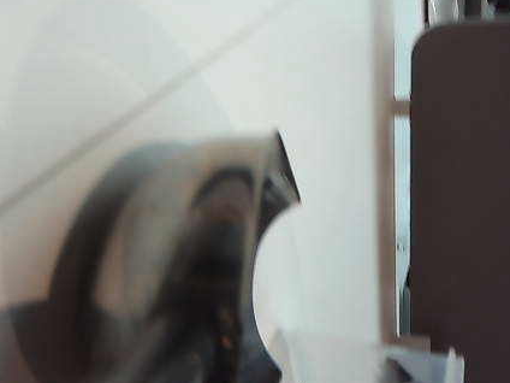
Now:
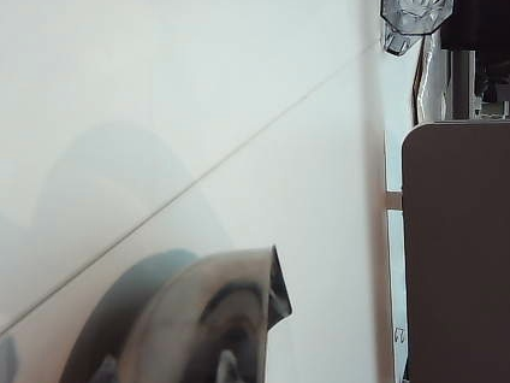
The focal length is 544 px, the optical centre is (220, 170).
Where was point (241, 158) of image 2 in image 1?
[243, 48]
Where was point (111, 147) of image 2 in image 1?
[95, 20]
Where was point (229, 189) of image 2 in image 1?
[230, 81]
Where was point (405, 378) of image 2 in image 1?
[406, 285]
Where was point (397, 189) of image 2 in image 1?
[405, 96]
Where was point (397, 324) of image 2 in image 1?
[400, 234]
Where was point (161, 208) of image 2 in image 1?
[156, 96]
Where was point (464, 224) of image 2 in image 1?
[474, 129]
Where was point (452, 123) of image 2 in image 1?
[467, 24]
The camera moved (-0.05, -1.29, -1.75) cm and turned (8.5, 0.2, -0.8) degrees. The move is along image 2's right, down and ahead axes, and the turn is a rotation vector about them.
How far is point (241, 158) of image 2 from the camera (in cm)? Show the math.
In image 1: (243, 48)
Lens distortion: small
With the camera's turn undone = (243, 48) rotated by (-8.5, -0.2, 0.8) degrees = (242, 131)
Parallax in y = 131 - 158 = -27 px
Pixels from centre = 131 - 170 = -39 px
Depth = (focal length * move down - pixels from centre * move ahead) / parallax = (544 * (-1.29) - (-39) * (-1.75)) / (-27) = (-701.76 - 68.25) / (-27) = -770.01 / (-27) = 28.5 cm
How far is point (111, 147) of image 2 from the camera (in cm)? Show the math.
In image 1: (95, 20)
Lens distortion: small
With the camera's turn undone = (95, 20) rotated by (-8.5, -0.2, 0.8) degrees = (98, 102)
Parallax in y = 102 - 147 = -45 px
Pixels from centre = 102 - 170 = -68 px
Depth = (focal length * move down - pixels from centre * move ahead) / parallax = (544 * (-1.29) - (-68) * (-1.75)) / (-45) = (-701.76 - 119) / (-45) = -820.76 / (-45) = 18.2 cm
